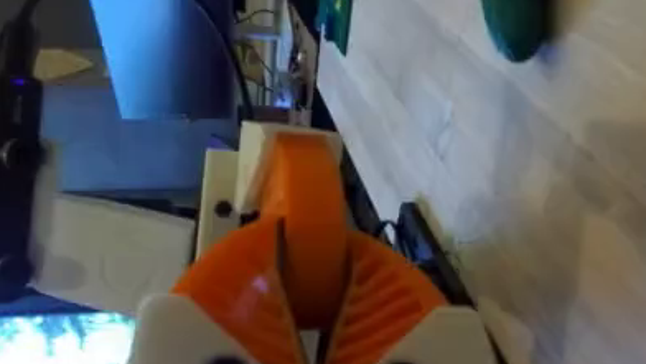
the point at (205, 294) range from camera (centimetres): 16.5
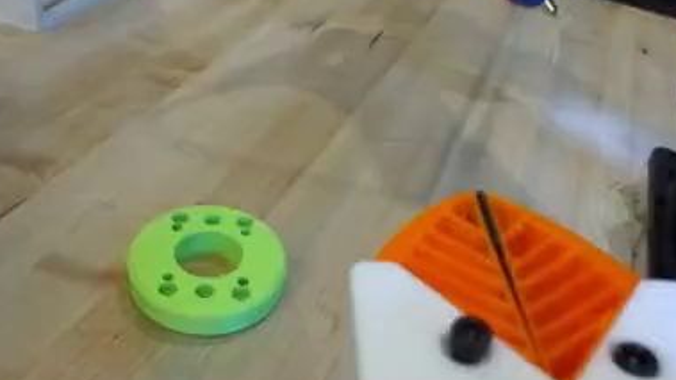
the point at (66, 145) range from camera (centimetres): 45.1
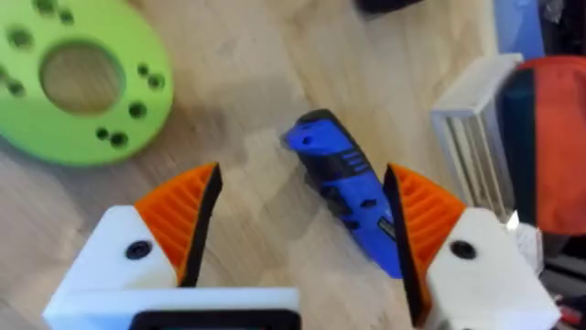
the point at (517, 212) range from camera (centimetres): 42.3
